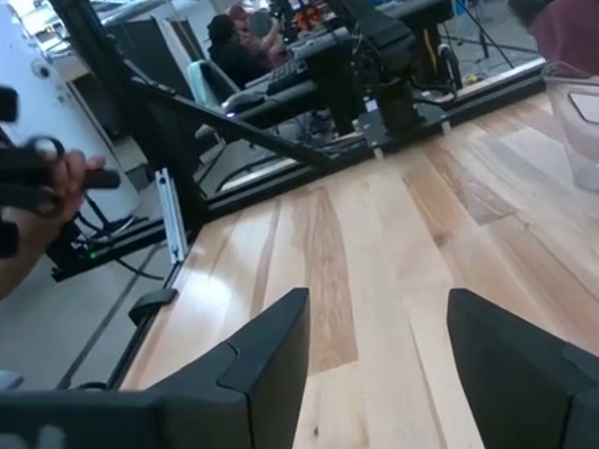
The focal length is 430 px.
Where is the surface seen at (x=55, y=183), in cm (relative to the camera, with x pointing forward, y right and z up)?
(45.9, -24.8, 4.2)

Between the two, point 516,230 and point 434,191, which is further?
point 434,191

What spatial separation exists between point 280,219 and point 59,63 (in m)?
3.94

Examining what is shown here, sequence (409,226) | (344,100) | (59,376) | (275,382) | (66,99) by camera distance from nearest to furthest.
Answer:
(275,382)
(409,226)
(344,100)
(59,376)
(66,99)

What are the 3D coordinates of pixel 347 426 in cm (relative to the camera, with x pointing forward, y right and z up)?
(26.2, 3.0, -12.6)

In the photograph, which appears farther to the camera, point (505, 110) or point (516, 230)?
point (505, 110)

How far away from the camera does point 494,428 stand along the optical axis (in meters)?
0.08

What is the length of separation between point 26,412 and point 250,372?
0.03 metres

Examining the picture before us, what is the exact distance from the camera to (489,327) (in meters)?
0.08

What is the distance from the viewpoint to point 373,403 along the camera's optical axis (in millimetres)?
267

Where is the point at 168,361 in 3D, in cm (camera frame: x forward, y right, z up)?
(41.2, -12.2, -13.0)

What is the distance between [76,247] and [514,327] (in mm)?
792

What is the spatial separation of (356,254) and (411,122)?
29.6 centimetres

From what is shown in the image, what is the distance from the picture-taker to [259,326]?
82 mm

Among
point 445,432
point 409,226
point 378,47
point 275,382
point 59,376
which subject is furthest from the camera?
point 59,376

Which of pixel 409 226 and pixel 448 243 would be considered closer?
pixel 448 243

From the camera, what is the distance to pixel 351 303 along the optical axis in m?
0.37

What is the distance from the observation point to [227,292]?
0.48 metres

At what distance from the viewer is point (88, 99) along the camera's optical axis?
3939mm

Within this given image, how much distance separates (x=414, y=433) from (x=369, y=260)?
0.20m

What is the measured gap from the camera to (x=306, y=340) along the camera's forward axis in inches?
3.84

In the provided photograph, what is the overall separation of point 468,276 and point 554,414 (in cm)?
29.0

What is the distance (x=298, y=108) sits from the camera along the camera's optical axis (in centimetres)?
118.9
